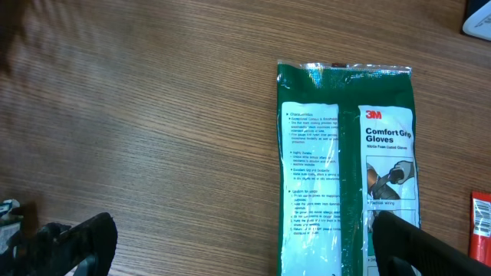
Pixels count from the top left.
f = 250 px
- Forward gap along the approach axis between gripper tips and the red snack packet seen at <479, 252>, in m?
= 0.088
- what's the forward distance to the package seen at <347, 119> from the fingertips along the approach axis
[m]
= 0.144
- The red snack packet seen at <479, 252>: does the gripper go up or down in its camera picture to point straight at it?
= down
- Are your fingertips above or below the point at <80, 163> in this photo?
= below
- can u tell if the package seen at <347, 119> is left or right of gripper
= right
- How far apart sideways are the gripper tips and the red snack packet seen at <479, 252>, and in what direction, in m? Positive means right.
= +0.216
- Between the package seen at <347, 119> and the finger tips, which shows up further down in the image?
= the finger tips
